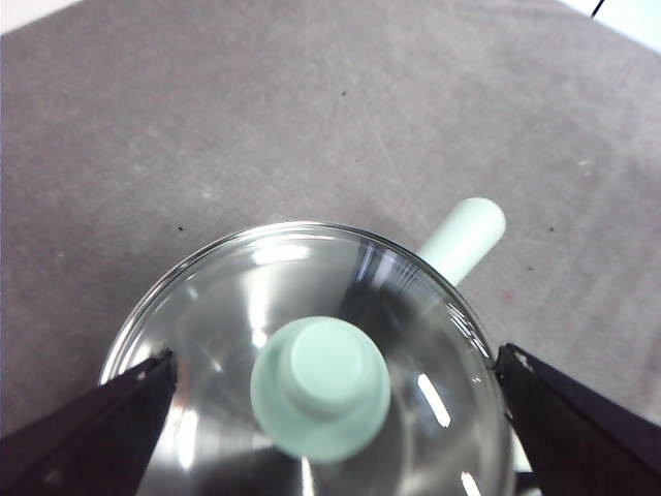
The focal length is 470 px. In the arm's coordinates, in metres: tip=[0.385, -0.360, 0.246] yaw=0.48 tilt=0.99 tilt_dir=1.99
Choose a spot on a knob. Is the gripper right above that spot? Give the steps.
Knob: pixel (321, 385)
Spot straight below the gripper: (334, 398)
Gap right in the picture ≈ -0.004 m
Gap up in the picture ≈ 0.003 m
Picture right, in the arm's axes = (cos(yaw), sin(yaw)) = (cos(0.48), sin(0.48)) = (0.887, 0.462)
Picture up, in the arm's axes = (-sin(yaw), cos(yaw)) = (-0.462, 0.887)
Move = gap right × picture right + gap up × picture up = -0.004 × (0.887, 0.462) + 0.003 × (-0.462, 0.887) = (-0.005, 0.001) m
Target = tip + move = (0.385, -0.360) + (-0.005, 0.001) = (0.380, -0.359) m
Distance to move = √((-0.005)² + 0.001²) = 0.005 m
Lined up (within 0.02 m)? 0.005 < 0.02, so yes
